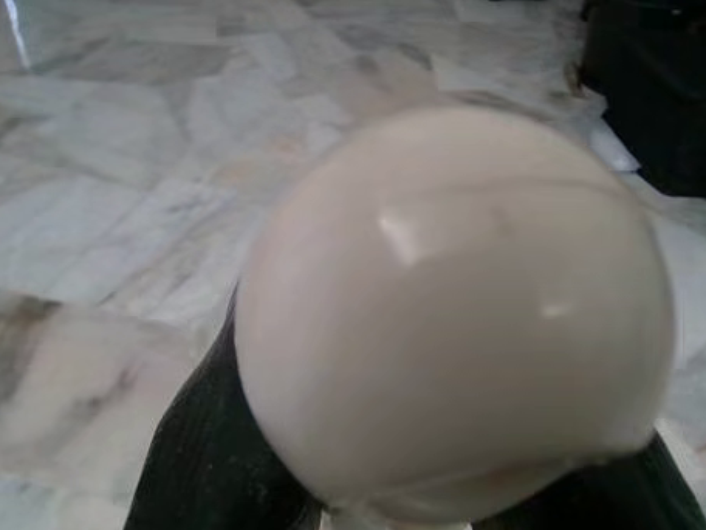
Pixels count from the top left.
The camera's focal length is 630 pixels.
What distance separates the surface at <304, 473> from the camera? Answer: 0.066 m
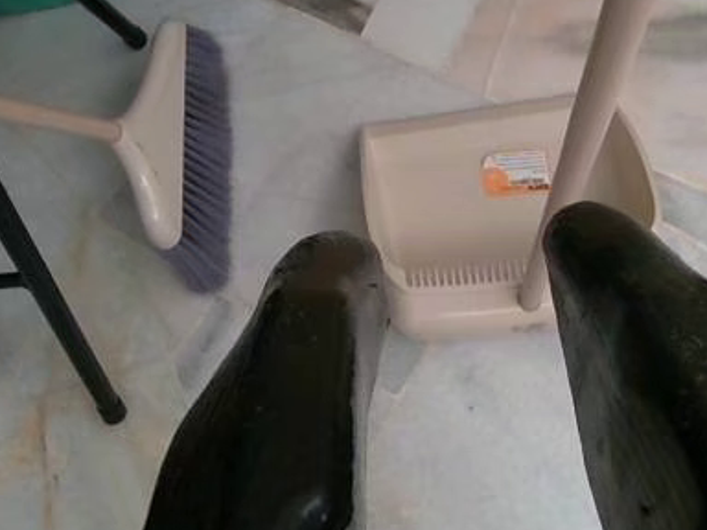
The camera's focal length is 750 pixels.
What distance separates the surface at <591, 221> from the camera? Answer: 0.092 m
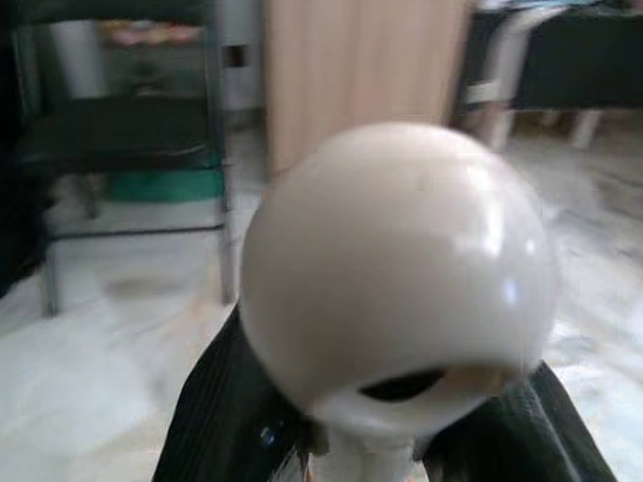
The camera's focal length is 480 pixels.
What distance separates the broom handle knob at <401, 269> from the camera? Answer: 0.057 m
